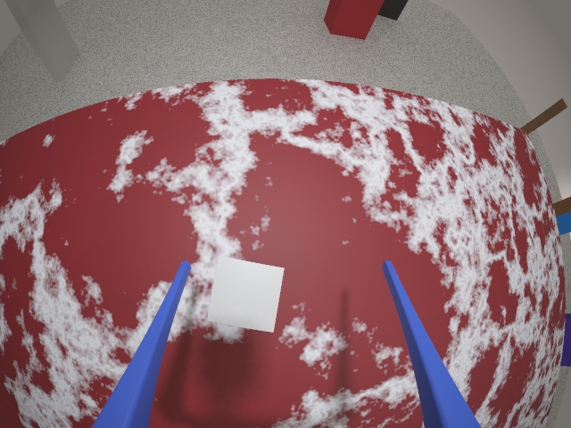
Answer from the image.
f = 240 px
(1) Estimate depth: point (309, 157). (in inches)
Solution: About 7.9 in from the camera.
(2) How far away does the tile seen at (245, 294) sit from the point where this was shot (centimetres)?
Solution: Roughly 15.8 cm from the viewpoint.
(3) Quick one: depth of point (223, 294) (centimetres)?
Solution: Looks like 15.6 cm.
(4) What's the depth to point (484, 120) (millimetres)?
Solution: 279 mm, roughly.
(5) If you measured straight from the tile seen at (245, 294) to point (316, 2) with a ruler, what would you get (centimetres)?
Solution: Around 280.5 cm.
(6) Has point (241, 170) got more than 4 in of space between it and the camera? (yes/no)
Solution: Yes
